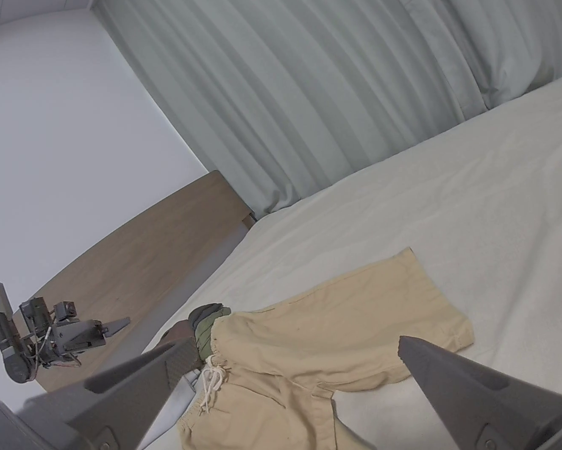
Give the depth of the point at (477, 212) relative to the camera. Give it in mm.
Approximately 311mm.
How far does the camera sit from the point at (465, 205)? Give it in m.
Depth: 0.349m.
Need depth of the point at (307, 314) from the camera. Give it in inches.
Estimated at 16.0in.
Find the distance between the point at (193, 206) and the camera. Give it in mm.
Estimated at 1275mm.
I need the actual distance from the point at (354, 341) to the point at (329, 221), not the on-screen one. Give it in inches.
About 19.9in apart.
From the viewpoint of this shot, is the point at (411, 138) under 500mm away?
no
